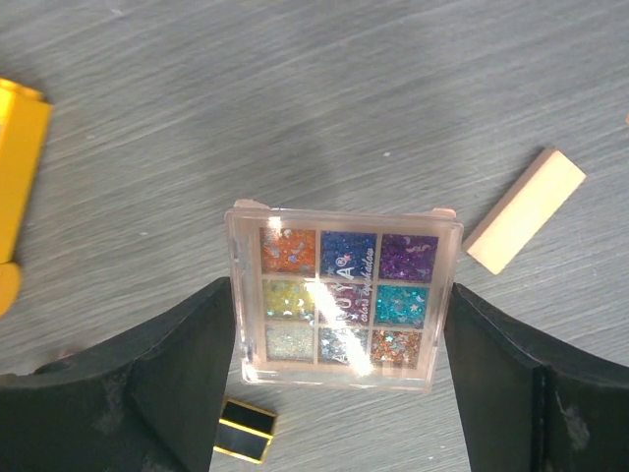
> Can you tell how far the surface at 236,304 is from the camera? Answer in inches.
5.9 inches
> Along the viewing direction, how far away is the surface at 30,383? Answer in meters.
0.062 meters
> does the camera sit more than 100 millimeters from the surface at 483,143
yes
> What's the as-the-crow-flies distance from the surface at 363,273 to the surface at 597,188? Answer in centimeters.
18.6 centimeters
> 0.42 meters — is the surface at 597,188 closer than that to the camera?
yes
